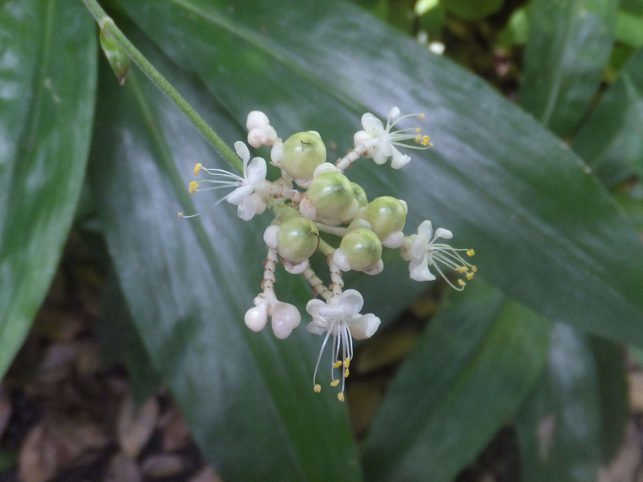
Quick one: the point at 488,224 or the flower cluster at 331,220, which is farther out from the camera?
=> Farther: the point at 488,224
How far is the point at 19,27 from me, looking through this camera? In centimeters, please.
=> Depth: 9.4 cm.
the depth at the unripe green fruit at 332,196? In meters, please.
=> Looks like 0.066 m.
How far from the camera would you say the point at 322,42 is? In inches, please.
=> It's roughly 4.1 in from the lens.
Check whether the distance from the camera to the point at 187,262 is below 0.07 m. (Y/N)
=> N
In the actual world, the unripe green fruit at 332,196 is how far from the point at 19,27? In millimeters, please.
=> Approximately 62 mm.
